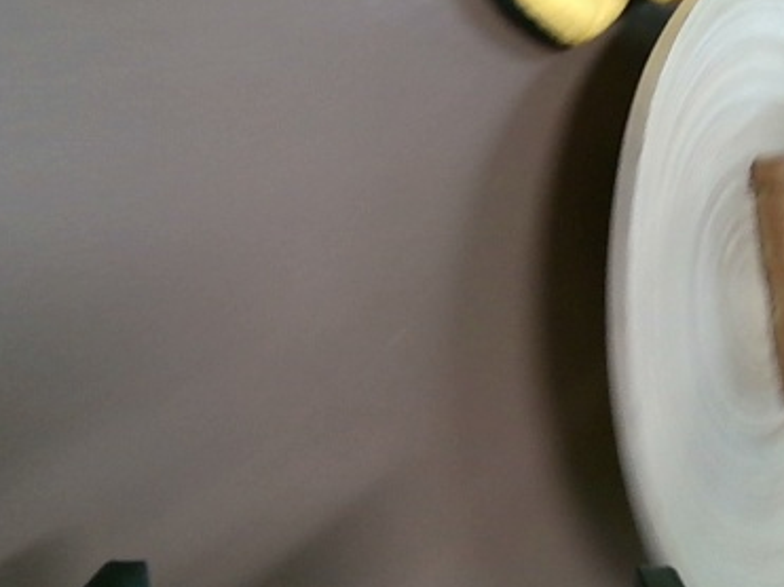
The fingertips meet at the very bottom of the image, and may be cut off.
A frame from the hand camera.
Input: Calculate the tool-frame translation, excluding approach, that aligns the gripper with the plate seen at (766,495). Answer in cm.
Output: 14.7 cm right and 4.9 cm down
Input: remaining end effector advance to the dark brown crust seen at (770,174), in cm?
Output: approximately 19.2 cm
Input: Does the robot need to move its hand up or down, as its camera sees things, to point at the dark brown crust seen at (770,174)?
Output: up
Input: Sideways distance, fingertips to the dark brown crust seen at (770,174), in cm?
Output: 14.8 cm right
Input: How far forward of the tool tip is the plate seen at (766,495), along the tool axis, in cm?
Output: approximately 18.2 cm
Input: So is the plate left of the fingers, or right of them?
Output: right
